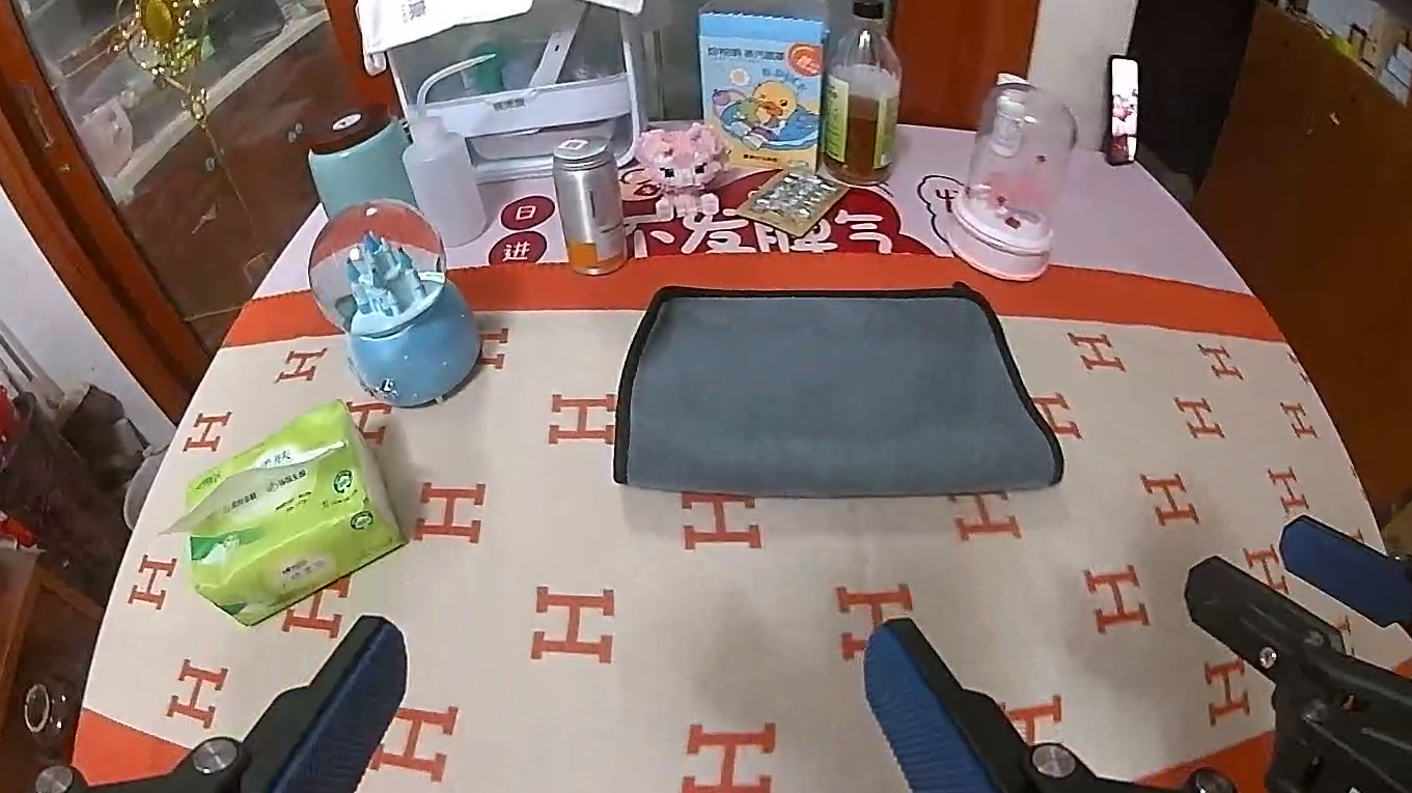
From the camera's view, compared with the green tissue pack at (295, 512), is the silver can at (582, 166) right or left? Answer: right
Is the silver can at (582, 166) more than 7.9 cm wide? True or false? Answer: false
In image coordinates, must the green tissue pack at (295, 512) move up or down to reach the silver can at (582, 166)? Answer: up
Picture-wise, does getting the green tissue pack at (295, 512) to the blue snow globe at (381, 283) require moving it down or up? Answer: up
